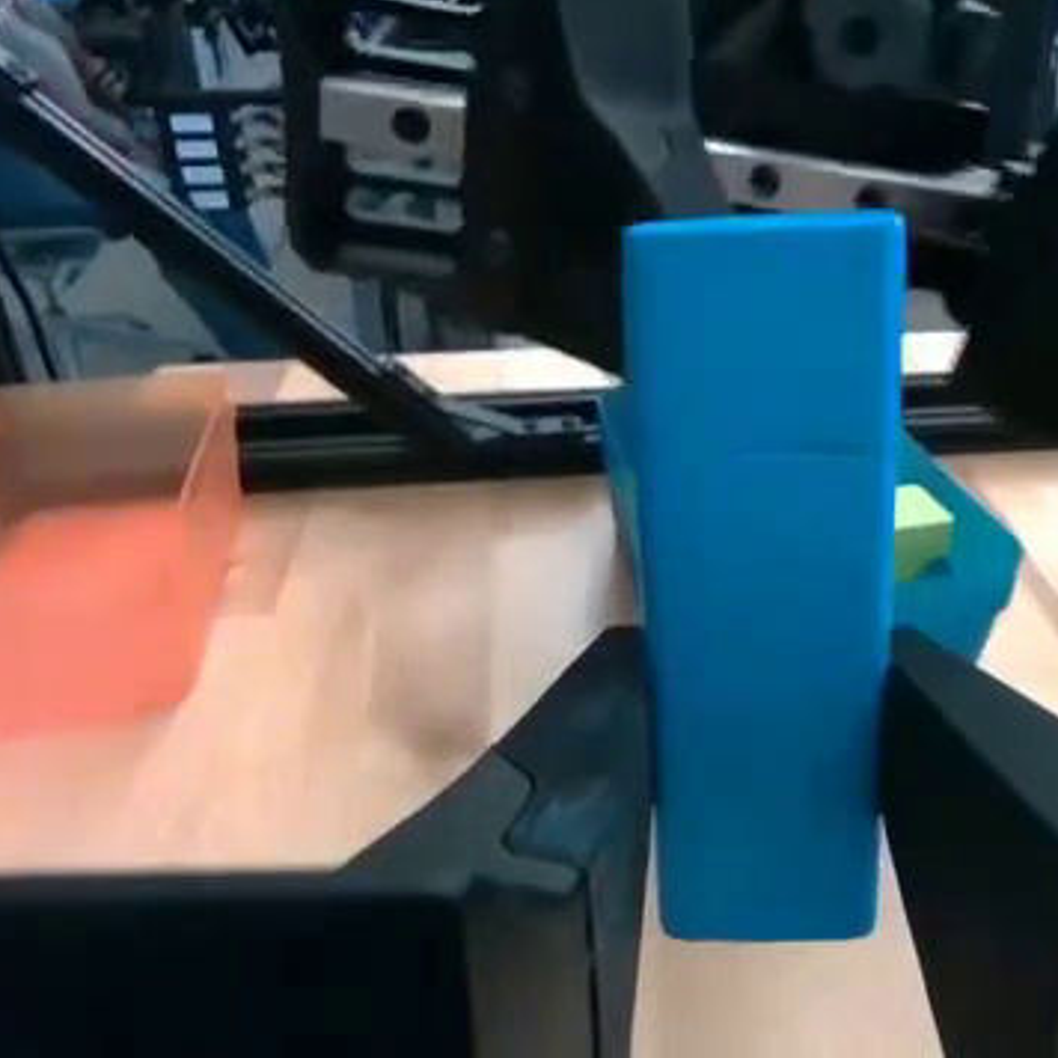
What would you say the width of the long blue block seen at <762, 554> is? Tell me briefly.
Close to 25 millimetres.
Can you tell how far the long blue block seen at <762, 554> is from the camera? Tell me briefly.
Maybe 93 millimetres.
